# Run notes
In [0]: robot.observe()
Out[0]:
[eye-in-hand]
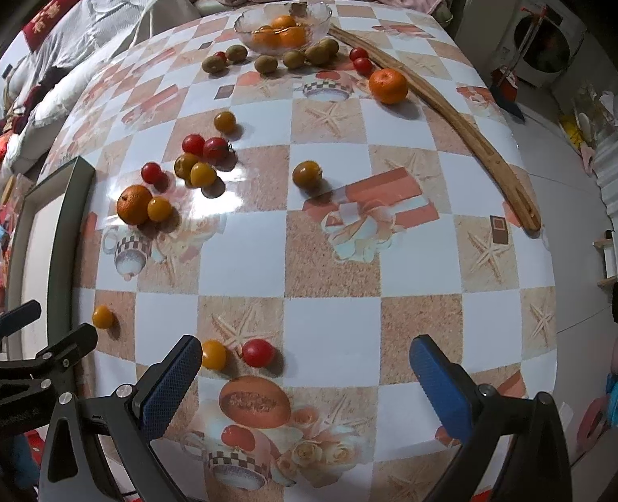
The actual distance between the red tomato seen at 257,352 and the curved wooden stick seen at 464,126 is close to 26.7 cm.
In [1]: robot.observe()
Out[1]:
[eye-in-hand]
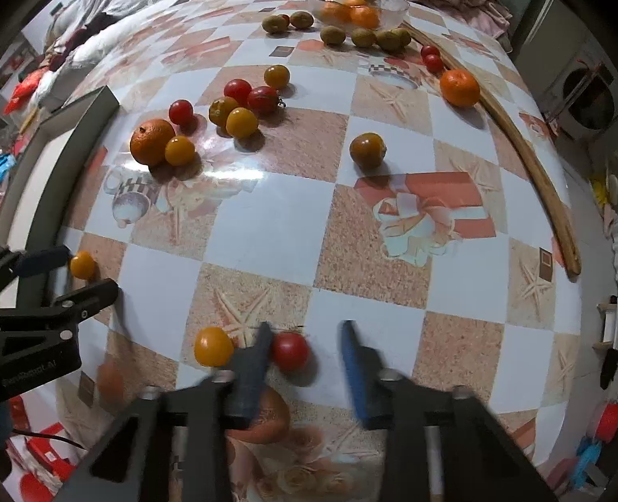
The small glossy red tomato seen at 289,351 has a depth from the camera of 10.7 cm.
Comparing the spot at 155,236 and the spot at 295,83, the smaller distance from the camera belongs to the spot at 155,236.
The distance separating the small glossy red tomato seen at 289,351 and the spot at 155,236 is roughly 11.4 cm.
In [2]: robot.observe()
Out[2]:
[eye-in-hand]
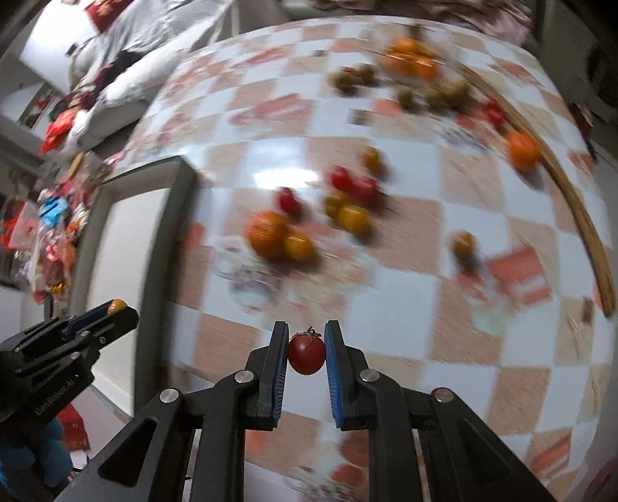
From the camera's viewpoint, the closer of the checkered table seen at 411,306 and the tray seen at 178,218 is the checkered table.
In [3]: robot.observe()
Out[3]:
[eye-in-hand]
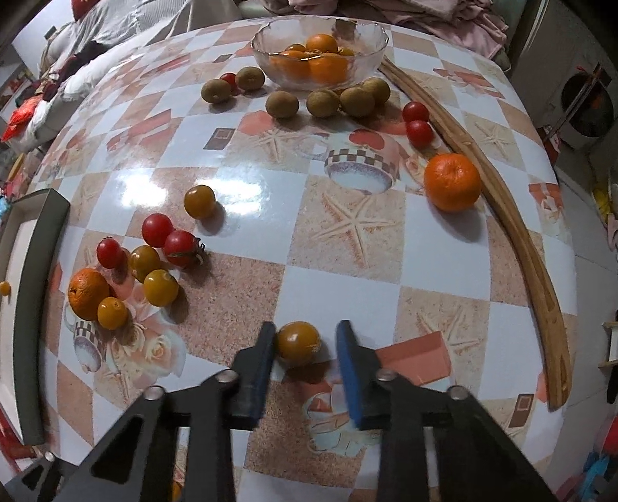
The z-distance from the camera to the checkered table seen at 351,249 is 14.1 cm.
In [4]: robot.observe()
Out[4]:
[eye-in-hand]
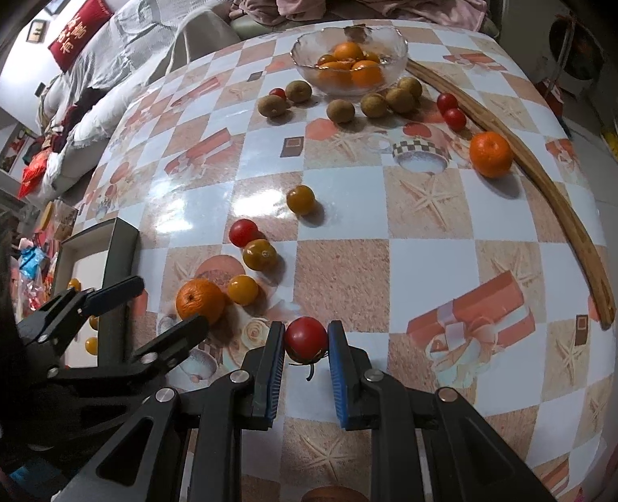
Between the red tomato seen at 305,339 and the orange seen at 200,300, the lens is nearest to the red tomato.
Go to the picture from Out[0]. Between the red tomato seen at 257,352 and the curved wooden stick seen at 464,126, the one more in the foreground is the red tomato.
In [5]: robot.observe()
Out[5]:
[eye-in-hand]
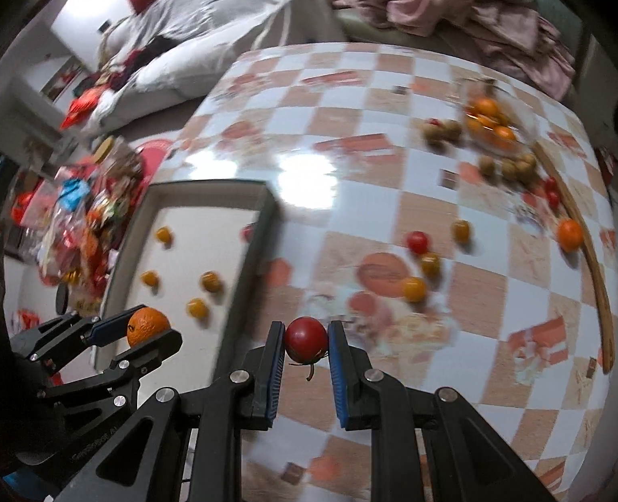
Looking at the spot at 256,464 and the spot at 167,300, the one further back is the spot at 167,300.
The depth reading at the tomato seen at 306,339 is 11.1 cm.
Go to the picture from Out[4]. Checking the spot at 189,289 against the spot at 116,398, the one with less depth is the spot at 116,398.
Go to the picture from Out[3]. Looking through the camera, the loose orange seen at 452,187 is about 12.4 cm away.
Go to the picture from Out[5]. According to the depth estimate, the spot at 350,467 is 16.3 cm from the camera.
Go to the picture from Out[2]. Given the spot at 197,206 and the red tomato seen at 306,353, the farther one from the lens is the spot at 197,206.
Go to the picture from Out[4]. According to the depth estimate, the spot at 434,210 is 16.5 cm from the camera.
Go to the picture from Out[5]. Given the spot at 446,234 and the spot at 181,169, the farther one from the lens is the spot at 181,169.
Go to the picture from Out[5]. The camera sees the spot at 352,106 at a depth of 30.5 cm.
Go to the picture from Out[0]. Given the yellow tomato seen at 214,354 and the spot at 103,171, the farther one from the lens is the spot at 103,171.
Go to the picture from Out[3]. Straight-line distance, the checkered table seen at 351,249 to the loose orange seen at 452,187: 7.2 cm.
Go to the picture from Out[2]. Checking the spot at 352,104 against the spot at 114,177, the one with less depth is the spot at 352,104.
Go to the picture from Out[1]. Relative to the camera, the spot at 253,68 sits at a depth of 18.4 cm.
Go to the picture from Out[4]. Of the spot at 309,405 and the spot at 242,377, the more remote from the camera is the spot at 309,405.
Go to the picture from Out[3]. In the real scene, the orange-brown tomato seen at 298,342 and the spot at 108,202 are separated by 20.6 cm, point to point.
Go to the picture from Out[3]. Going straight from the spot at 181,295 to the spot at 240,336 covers 4.6 cm.
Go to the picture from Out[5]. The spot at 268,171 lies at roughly 29.5 cm from the camera.
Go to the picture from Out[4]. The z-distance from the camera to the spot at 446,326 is 13.8 cm.
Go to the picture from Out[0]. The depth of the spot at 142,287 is 17.5 cm.
